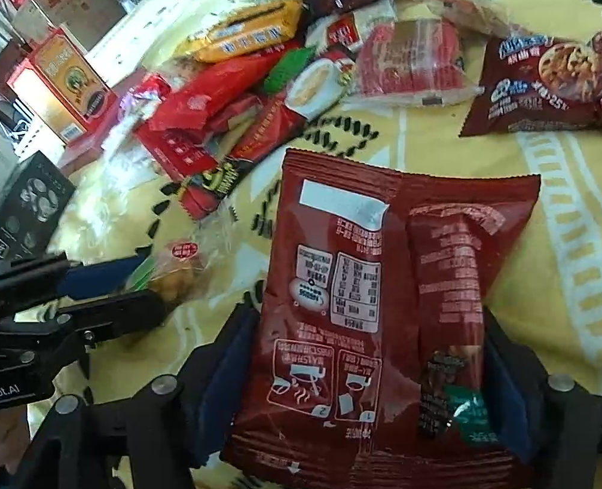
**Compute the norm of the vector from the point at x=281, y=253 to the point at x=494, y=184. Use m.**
0.071 m

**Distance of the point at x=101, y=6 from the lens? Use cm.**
143.5 cm

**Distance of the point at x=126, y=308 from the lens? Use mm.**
151 mm

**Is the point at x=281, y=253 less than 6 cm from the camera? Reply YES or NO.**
NO

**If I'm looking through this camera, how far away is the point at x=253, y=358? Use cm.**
9.8 cm

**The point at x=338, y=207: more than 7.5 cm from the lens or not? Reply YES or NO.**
YES

